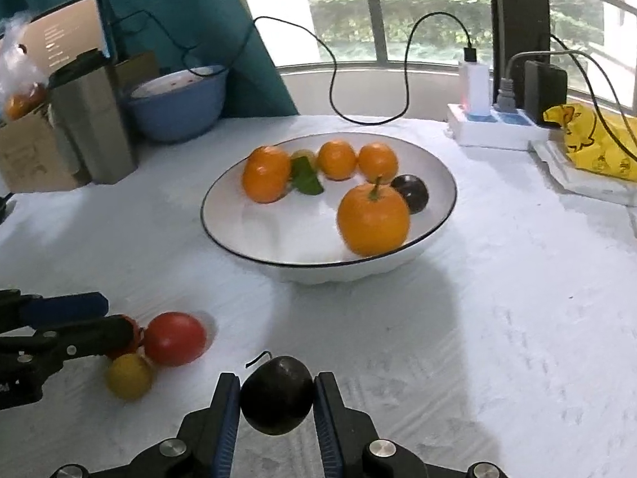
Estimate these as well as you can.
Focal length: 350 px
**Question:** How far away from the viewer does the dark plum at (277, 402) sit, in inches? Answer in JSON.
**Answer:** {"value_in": 4.3}

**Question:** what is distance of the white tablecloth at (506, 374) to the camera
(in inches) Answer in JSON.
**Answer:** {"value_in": 5.3}

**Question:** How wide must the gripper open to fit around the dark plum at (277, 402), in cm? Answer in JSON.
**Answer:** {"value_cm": 2.8}

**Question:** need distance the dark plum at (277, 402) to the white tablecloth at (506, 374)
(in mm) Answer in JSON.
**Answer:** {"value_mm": 113}

